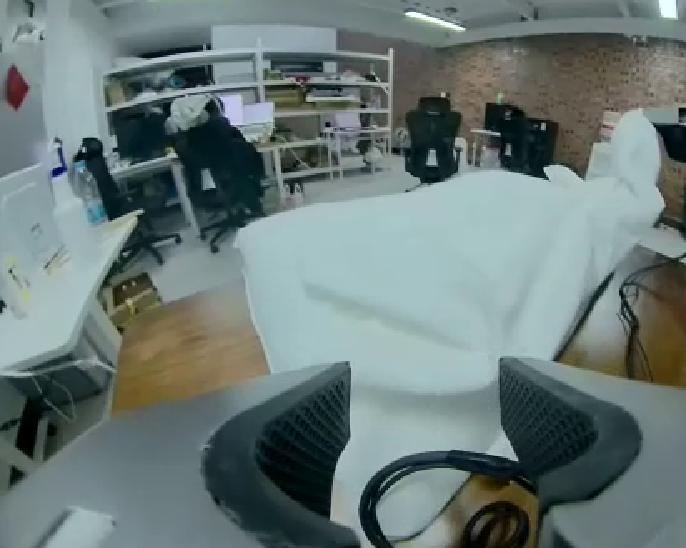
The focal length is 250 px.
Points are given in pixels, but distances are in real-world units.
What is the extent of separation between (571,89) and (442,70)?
275.2 centimetres

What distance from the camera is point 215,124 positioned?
1633 mm

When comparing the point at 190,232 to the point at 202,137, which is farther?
the point at 190,232

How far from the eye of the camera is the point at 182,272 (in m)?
1.95

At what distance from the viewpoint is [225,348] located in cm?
35.2

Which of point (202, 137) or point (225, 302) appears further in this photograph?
point (202, 137)

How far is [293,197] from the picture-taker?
2526 millimetres

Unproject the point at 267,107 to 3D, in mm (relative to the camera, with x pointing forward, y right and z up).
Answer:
(2415, -910, 1732)

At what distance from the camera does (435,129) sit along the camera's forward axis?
1888mm

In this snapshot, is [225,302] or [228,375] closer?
[228,375]

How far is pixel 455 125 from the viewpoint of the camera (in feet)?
6.11

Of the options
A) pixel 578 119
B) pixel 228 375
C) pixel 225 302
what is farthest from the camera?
pixel 578 119

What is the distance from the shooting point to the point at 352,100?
122.56 inches

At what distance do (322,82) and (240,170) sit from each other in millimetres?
2065

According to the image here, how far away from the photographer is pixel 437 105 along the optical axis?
5.781 ft

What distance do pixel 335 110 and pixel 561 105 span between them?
3.35 m

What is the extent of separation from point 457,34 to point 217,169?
15.900 feet

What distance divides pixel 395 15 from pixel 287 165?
126.42 inches

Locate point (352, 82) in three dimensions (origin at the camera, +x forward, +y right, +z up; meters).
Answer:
(2.993, -0.017, 2.681)

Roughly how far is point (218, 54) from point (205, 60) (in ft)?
0.89

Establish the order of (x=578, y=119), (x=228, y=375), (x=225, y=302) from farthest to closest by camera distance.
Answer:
(x=578, y=119), (x=225, y=302), (x=228, y=375)

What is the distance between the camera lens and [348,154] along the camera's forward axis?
382.7cm

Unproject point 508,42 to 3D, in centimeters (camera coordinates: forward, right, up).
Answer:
(240.2, 243.8, 374.9)
